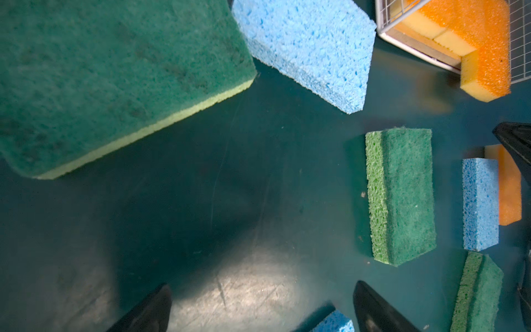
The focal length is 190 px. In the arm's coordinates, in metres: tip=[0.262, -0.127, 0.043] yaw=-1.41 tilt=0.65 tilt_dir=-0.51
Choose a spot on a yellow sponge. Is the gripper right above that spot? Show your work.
Yellow sponge: at (478, 85)
Spot straight below the gripper: (242, 258)
Error right in the image ≈ 0.260 m
Error up in the image ≈ 0.145 m
Image right, in the arm's axes = (cos(yaw), sin(yaw)) = (cos(-1.41), sin(-1.41)) = (0.160, -0.987)
Image up, in the arm's axes = (-sin(yaw), cos(yaw)) = (0.987, 0.160)
Move = error right × image right + error up × image up = 0.260 × (0.160, -0.987) + 0.145 × (0.987, 0.160) = (0.185, -0.233) m
Goal = tip + move = (0.262, -0.127) + (0.185, -0.233) = (0.447, -0.360) m
Distance to move = √(0.185² + (-0.233)²) = 0.298 m
Lined up (within 0.02 m)? 0.298 ≥ 0.02, so no
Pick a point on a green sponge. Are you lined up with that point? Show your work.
Green sponge: at (399, 148)
Spot straight below the gripper: (242, 258)
Error right in the image ≈ 0.135 m
Error up in the image ≈ 0.074 m
Image right, in the arm's axes = (cos(yaw), sin(yaw)) = (cos(-1.41), sin(-1.41)) = (0.160, -0.987)
Image up, in the arm's axes = (-sin(yaw), cos(yaw)) = (0.987, 0.160)
Move = error right × image right + error up × image up = 0.135 × (0.160, -0.987) + 0.074 × (0.987, 0.160) = (0.095, -0.121) m
Goal = tip + move = (0.262, -0.127) + (0.095, -0.121) = (0.357, -0.248) m
Distance to move = √(0.095² + (-0.121)²) = 0.154 m
Lined up (within 0.02 m)? 0.154 ≥ 0.02, so no
